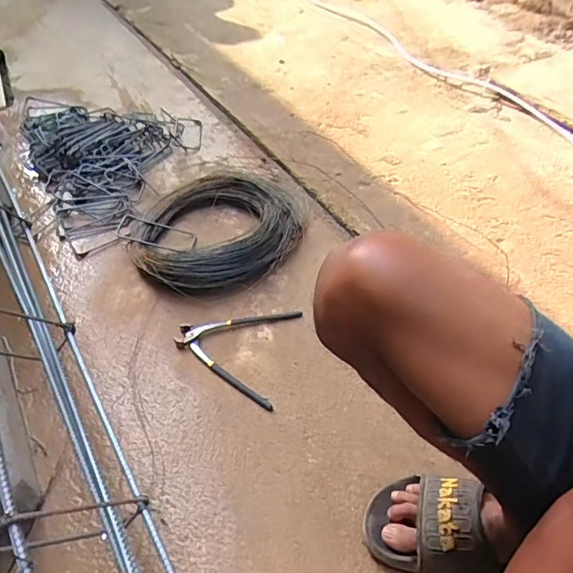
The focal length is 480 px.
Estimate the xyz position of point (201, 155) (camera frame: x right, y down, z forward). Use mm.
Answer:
(-223, -346, 1257)

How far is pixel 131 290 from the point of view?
2.949 feet

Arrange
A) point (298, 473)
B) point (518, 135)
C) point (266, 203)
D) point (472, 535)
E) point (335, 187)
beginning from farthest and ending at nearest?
point (518, 135) → point (335, 187) → point (266, 203) → point (298, 473) → point (472, 535)

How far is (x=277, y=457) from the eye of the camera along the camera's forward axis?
0.659m

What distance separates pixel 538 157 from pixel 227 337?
0.860 metres

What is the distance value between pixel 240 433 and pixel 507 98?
1.176 meters

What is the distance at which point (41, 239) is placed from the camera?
3.417 ft

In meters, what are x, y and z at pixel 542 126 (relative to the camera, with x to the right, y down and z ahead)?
(0.658, -0.410, 1.221)

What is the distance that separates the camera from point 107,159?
1179 mm

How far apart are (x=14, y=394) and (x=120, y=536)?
0.343 m

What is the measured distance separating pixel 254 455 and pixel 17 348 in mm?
465

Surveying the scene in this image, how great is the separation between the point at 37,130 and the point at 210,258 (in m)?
0.738

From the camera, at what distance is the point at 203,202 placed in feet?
3.440

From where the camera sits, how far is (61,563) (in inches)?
22.56

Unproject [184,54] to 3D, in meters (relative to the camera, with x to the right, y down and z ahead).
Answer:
(-0.389, -0.882, 1.809)

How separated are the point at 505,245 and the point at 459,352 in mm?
655

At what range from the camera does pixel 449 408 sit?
37.3 cm

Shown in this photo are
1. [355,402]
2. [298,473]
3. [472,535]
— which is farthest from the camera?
[355,402]

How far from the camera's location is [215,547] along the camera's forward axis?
58.4cm

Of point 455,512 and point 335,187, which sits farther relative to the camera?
point 335,187

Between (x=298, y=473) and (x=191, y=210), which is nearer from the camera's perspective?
(x=298, y=473)

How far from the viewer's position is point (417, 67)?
59.78 inches

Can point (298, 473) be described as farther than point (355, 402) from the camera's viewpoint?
No
